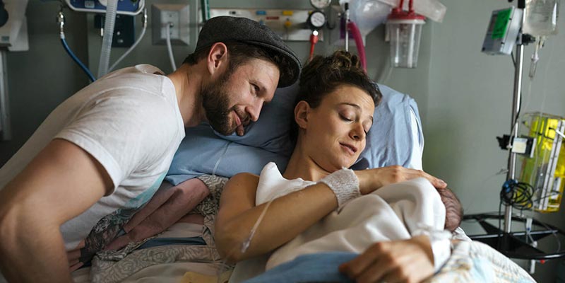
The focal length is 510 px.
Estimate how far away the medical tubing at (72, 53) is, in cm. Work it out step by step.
Edges: (58, 12), (91, 82)
Real size ≈ 33.1 cm
Size in the image = √((91 − 58)² + (82 − 12)²) = 77 px
Depth = focal length × real size / size in the image = 510 × 33.1 / 77 = 219.2 cm
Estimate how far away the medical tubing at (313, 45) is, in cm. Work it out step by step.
Edges: (315, 30), (311, 59)
Real size ≈ 13.5 cm
Size in the image = √((315 − 311)² + (59 − 30)²) = 29 px
Depth = focal length × real size / size in the image = 510 × 13.5 / 29 = 237.4 cm
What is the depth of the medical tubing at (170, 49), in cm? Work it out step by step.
Edges: (167, 23), (173, 71)
Real size ≈ 21.7 cm
Size in the image = √((173 − 167)² + (71 − 23)²) = 48 px
Depth = focal length × real size / size in the image = 510 × 21.7 / 48 = 230.6 cm
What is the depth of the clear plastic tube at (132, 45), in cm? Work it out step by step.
Edges: (147, 8), (110, 70)
Real size ≈ 31.9 cm
Size in the image = √((147 − 110)² + (70 − 8)²) = 72 px
Depth = focal length × real size / size in the image = 510 × 31.9 / 72 = 226.0 cm
